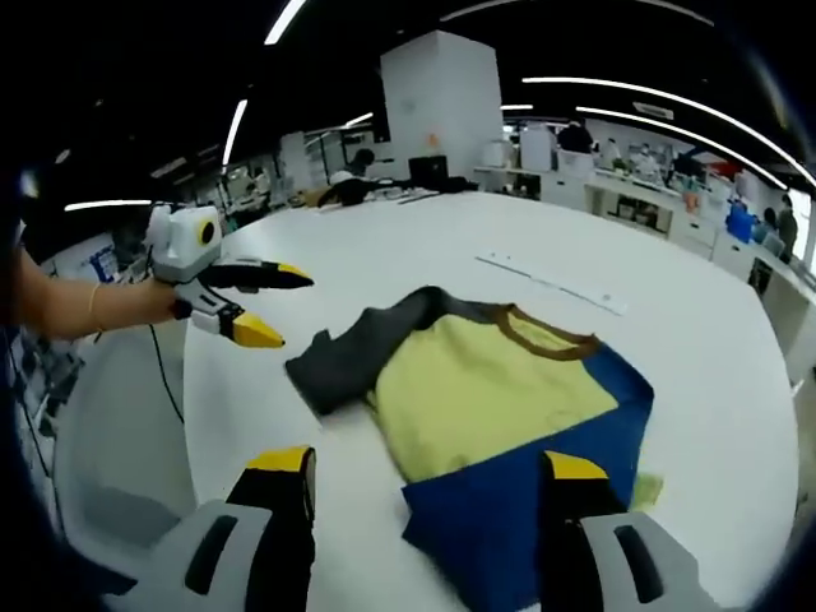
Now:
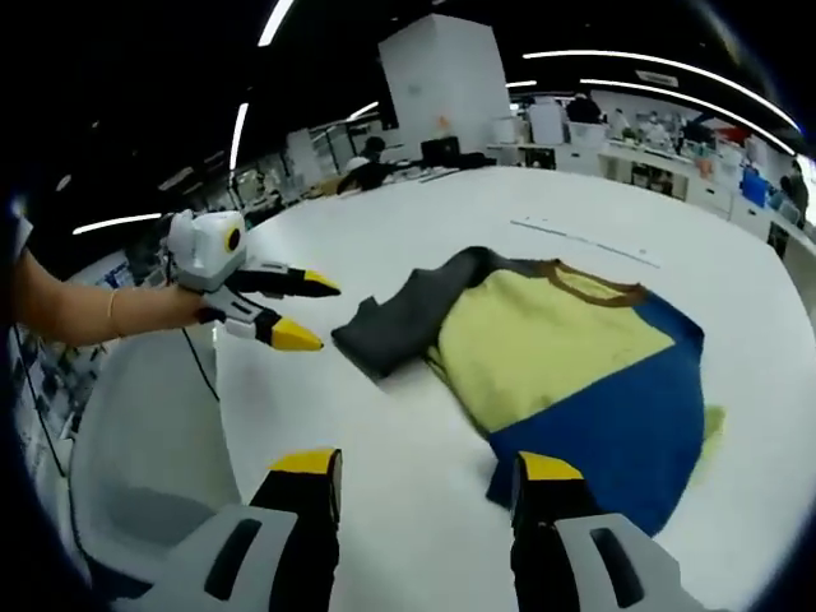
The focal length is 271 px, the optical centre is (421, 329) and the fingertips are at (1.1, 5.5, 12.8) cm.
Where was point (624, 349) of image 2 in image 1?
[560, 411]
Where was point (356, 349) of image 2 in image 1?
[304, 384]
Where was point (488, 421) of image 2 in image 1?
[411, 471]
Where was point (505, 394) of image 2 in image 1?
[427, 448]
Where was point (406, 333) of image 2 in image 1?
[348, 374]
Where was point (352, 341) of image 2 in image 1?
[301, 374]
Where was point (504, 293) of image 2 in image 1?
[449, 340]
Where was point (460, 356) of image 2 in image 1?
[393, 404]
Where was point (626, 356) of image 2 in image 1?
[561, 419]
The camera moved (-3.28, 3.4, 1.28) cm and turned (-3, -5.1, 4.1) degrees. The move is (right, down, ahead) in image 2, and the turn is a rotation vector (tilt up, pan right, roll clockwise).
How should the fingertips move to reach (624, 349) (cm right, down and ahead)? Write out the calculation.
In image 1: (560, 411)
Lens distortion: too large to triangulate
Estimated depth ≈ 20.1 cm
Right of the camera ≈ 18.8 cm
Down from the camera ≈ 1.9 cm
Offset = (right, down, depth) - fingertips = (18.8, 1.9, 20.1) - (1.1, 5.5, 12.8) = (17.7, -3.6, 7.3) cm
If I closed now, would that point be between the fingertips? no
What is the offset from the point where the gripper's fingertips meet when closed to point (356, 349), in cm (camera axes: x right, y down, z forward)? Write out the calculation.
In image 1: (304, 384)
Lens distortion: too large to triangulate
Estimated depth ≈ 27.7 cm
Right of the camera ≈ -6.8 cm
Down from the camera ≈ 2.1 cm
Offset = (right, down, depth) - fingertips = (-6.8, 2.1, 27.7) - (1.1, 5.5, 12.8) = (-7.9, -3.4, 14.9) cm
If I closed now, would that point be between the fingertips? no
